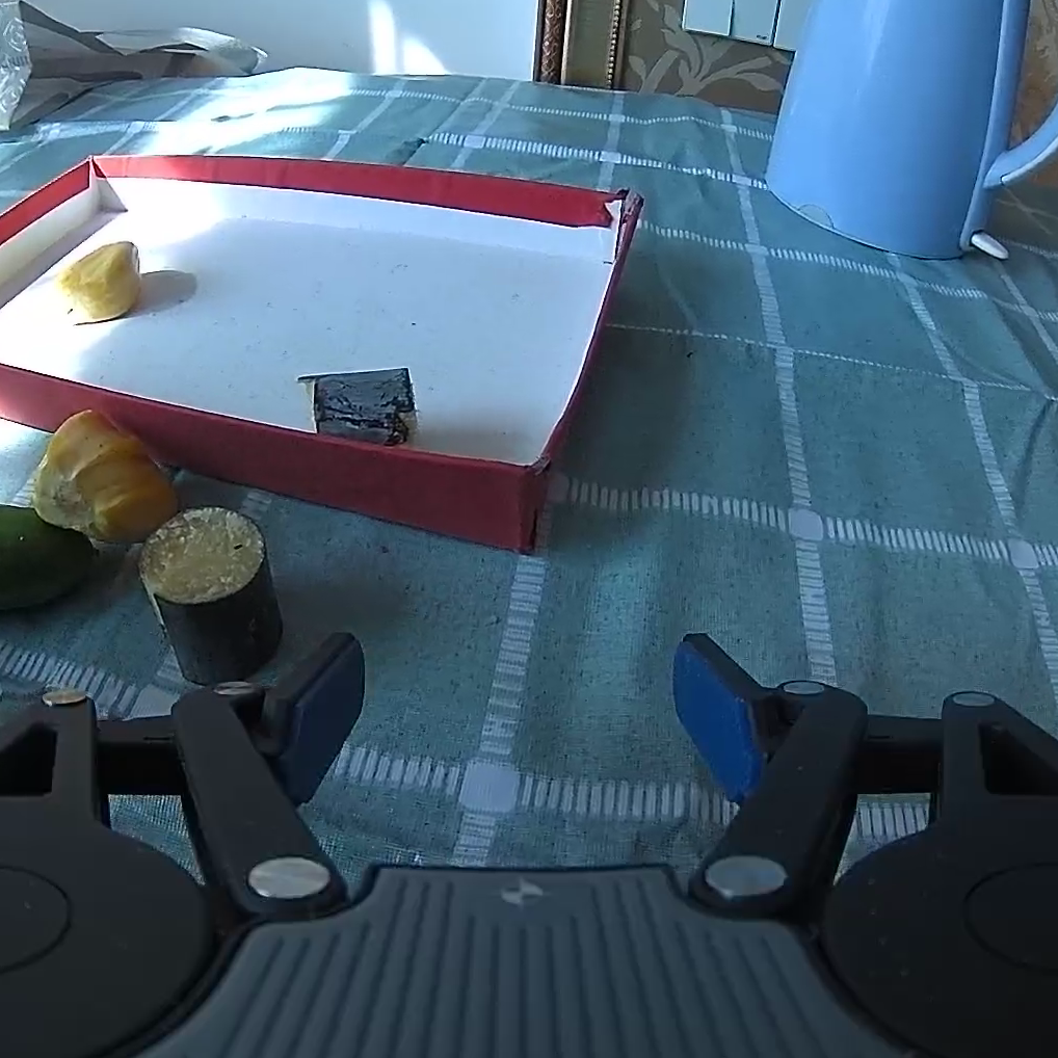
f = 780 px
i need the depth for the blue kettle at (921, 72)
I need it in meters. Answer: 0.362 meters
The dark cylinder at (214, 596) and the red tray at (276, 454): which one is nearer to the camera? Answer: the dark cylinder
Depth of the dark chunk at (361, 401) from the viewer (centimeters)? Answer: 22.7 centimeters
